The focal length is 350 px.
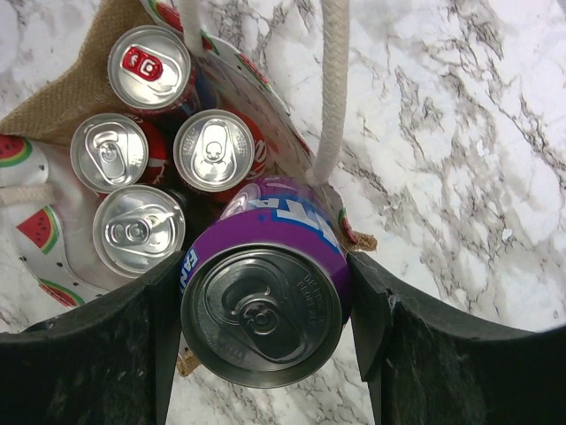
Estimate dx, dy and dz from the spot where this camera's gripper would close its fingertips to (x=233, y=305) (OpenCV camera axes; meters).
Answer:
(-0.010, 0.012, -0.034)

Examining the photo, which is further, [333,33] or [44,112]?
[44,112]

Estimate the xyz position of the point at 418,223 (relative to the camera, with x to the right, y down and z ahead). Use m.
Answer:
(0.130, 0.009, 0.336)

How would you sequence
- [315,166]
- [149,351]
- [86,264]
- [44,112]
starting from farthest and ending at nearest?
[86,264] → [44,112] → [315,166] → [149,351]

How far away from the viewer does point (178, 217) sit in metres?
0.197

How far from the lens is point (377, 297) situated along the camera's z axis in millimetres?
97

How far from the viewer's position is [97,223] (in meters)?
0.199

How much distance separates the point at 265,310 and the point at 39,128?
19.7 centimetres

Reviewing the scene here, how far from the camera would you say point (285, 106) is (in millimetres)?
341

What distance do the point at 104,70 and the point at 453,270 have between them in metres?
0.333

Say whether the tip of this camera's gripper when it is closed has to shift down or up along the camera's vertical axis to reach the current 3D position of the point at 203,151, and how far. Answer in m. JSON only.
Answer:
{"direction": "up", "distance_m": 0.059}

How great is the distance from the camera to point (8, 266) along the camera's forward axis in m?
0.353

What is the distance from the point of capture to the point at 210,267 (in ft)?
0.371

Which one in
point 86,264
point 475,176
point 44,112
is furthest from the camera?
point 475,176

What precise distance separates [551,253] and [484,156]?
0.114m

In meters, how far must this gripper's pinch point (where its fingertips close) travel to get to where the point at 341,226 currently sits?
0.061

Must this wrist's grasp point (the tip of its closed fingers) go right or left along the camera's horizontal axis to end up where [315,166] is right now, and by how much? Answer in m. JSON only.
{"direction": "right", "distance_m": 0.022}

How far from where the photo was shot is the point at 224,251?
0.366 feet

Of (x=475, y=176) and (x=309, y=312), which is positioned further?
(x=475, y=176)

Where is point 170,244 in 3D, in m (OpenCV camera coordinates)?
(-0.064, 0.017, 0.195)

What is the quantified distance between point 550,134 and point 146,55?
1.188ft

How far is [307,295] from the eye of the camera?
115mm

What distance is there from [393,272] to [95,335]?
1.005 feet

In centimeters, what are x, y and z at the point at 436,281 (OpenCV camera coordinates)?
(14.7, 6.5, 33.6)

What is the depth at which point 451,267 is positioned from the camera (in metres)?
0.335

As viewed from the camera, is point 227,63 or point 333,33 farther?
point 227,63

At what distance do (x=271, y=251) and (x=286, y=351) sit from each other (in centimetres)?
3.5
